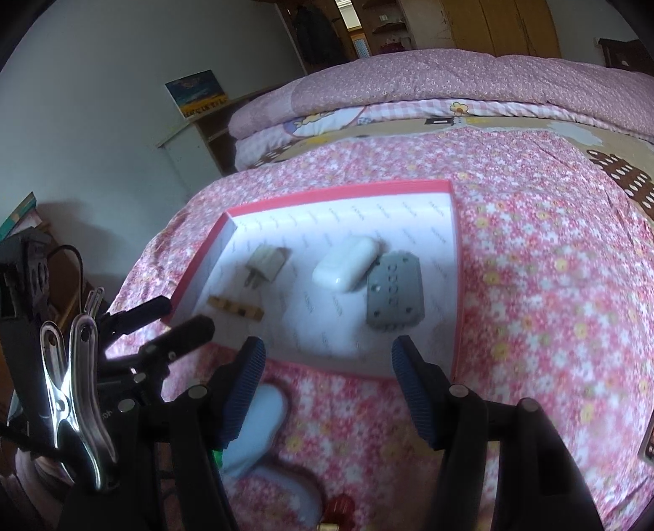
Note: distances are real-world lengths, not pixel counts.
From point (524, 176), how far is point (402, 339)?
318 mm

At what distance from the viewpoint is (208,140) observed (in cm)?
121.8

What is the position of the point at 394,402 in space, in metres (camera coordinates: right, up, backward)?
(0.044, -0.088, -0.145)

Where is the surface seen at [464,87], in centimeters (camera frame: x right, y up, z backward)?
(34.8, 46.2, -47.8)

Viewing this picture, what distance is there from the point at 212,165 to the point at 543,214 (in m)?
1.501

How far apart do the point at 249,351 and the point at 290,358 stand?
0.101 m

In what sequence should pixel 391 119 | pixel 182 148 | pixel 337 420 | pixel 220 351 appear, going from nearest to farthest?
pixel 337 420
pixel 220 351
pixel 391 119
pixel 182 148

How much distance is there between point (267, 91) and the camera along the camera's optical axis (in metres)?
1.586

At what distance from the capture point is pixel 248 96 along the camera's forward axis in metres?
1.424

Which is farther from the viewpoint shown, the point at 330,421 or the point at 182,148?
the point at 182,148

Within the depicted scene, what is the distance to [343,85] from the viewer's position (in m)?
0.605

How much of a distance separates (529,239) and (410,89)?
57.2 centimetres

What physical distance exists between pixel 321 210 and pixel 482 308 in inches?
7.53

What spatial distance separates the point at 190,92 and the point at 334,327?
79.54 inches

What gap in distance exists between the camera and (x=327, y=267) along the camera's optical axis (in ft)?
0.671

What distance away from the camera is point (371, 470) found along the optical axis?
12.3 cm

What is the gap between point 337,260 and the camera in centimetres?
20.2

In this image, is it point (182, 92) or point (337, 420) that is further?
point (182, 92)

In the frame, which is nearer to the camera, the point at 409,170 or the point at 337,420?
the point at 337,420

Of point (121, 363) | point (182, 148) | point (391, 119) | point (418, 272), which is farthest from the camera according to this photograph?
point (182, 148)

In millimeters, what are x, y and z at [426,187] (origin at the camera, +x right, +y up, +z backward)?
(91, 73, -218)

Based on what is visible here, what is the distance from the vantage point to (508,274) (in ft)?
0.545

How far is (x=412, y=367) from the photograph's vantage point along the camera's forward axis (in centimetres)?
8.7
